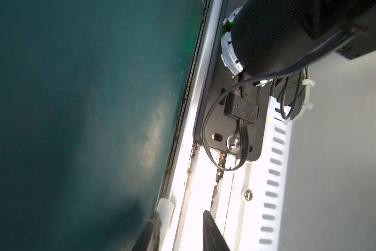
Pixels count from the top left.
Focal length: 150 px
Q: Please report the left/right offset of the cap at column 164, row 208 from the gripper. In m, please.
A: left 0.012 m
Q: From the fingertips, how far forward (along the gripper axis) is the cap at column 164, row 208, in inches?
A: 0.4 in
